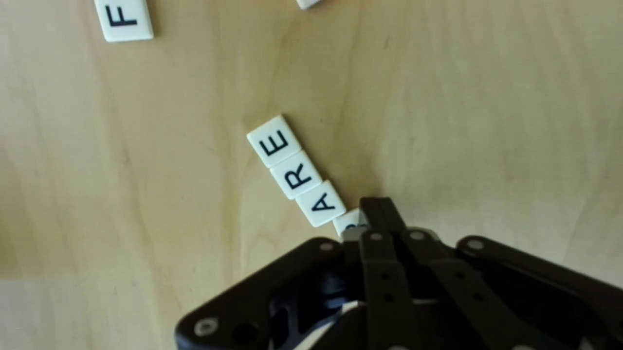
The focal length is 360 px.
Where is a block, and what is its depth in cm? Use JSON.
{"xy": [273, 141], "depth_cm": 15.7}
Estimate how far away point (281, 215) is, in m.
0.17
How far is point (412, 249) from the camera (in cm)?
12.0
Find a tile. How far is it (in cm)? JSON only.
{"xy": [295, 174], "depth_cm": 16.2}
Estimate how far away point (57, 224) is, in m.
0.18
